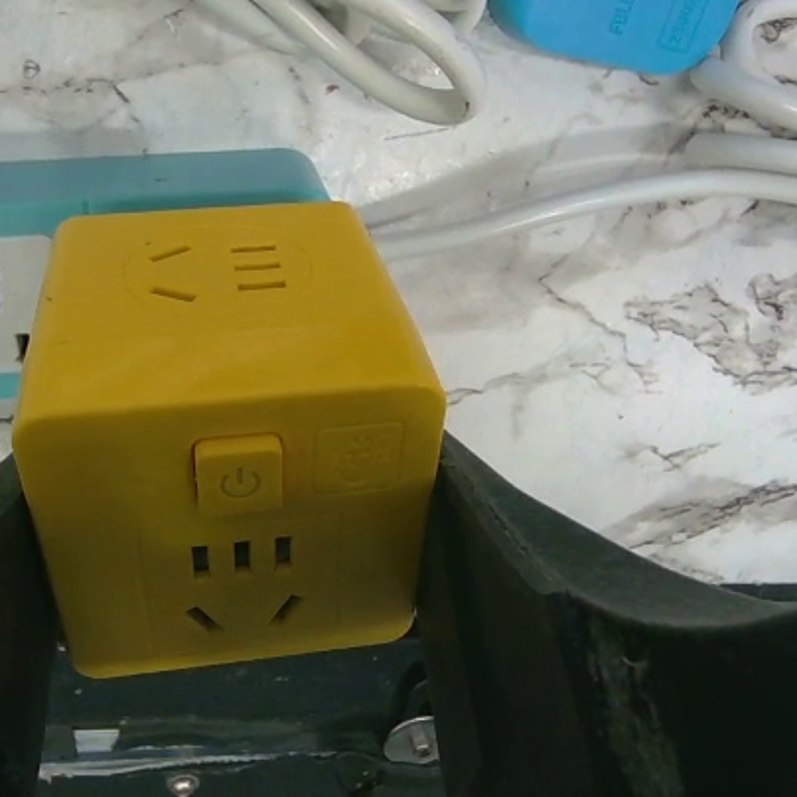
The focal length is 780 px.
> Horizontal centring check: should the yellow cube adapter move left or right, with the camera held still?
right
> So the gripper opens to 3 cm. Is the yellow cube adapter too wide for it? True or false?
true
